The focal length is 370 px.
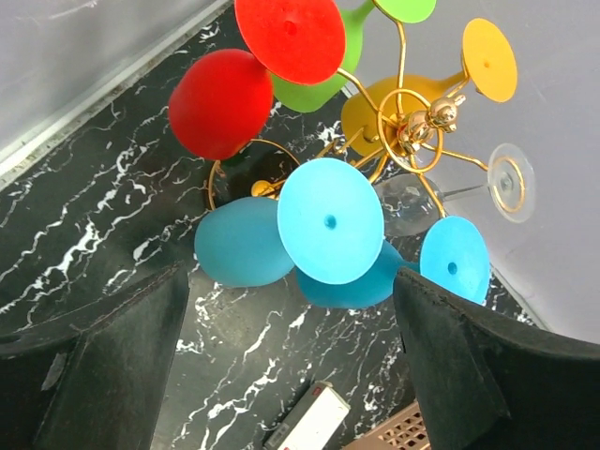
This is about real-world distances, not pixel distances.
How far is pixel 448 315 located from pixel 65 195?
444 millimetres

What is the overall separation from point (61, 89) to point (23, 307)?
0.239 meters

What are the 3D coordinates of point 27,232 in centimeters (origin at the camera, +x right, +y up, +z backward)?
(-28.9, -0.6, -39.4)

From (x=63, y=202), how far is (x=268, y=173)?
25.7cm

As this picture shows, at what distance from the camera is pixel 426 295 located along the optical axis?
0.361 feet

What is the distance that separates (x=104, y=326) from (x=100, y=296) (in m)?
0.385

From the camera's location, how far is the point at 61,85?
39.3 cm

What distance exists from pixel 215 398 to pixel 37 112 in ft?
1.294

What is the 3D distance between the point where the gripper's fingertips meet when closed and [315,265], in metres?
0.058

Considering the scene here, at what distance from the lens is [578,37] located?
1.420 feet

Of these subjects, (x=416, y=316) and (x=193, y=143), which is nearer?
(x=416, y=316)

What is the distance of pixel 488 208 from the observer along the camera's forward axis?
0.697m

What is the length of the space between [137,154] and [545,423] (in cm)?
48.0

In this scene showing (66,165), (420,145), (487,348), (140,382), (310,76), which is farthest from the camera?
(66,165)

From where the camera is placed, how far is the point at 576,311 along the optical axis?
784 millimetres

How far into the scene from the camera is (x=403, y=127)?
0.898 ft

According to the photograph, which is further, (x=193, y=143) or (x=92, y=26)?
(x=92, y=26)

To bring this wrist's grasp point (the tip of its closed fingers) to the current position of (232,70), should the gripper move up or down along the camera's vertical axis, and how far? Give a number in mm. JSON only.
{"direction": "up", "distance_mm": 135}

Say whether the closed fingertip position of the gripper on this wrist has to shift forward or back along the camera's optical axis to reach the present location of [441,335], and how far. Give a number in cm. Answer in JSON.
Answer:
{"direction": "back", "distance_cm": 5.1}

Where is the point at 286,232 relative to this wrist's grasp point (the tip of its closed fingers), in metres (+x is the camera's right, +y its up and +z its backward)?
(-0.002, 0.016, -0.051)

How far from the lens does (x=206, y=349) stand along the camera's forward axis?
0.471 metres

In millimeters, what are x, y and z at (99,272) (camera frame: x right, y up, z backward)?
(-225, -52, -423)

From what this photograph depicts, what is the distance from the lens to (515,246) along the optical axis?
2.405 ft

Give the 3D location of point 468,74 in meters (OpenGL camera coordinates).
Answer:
(0.147, 0.128, -0.305)

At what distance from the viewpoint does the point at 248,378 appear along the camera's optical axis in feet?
1.617

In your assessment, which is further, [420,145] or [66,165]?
[66,165]

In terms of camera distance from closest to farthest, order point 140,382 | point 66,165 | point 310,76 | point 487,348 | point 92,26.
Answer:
1. point 487,348
2. point 140,382
3. point 310,76
4. point 92,26
5. point 66,165
